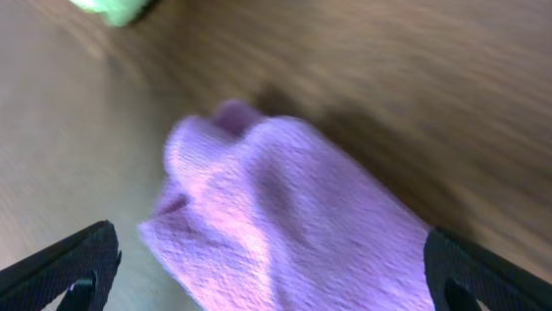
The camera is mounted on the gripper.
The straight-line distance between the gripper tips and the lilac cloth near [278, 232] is 0.041 metres.
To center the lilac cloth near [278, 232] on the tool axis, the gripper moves 0.004 metres to the right and 0.023 metres down.
